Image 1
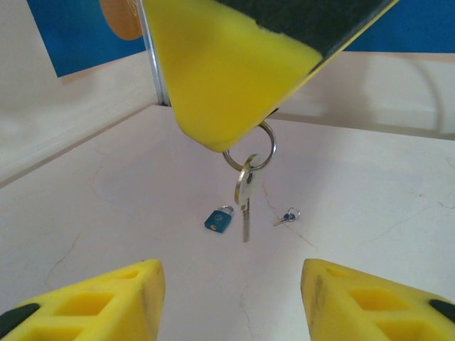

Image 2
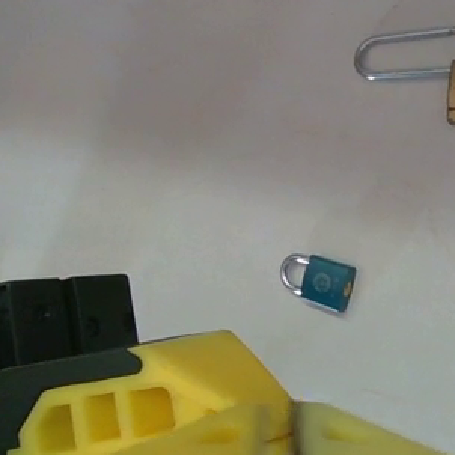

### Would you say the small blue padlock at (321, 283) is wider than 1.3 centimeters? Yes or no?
Yes.

